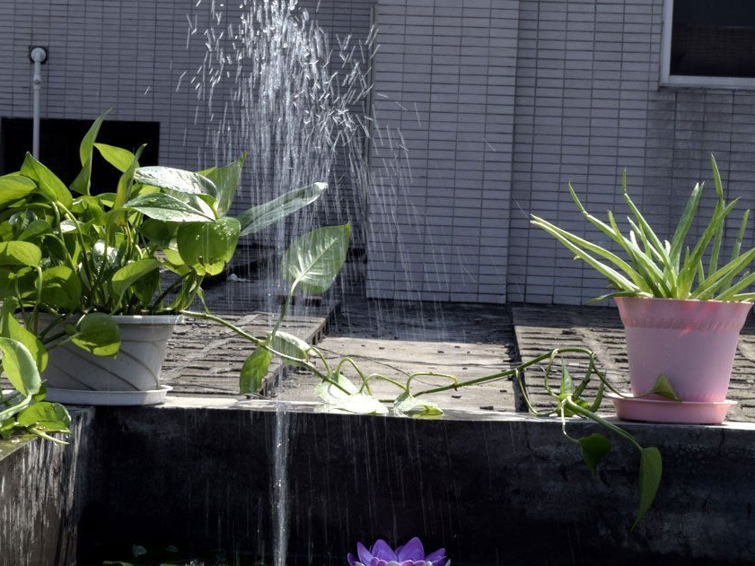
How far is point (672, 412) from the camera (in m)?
2.939
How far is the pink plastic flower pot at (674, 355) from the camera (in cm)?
288.9
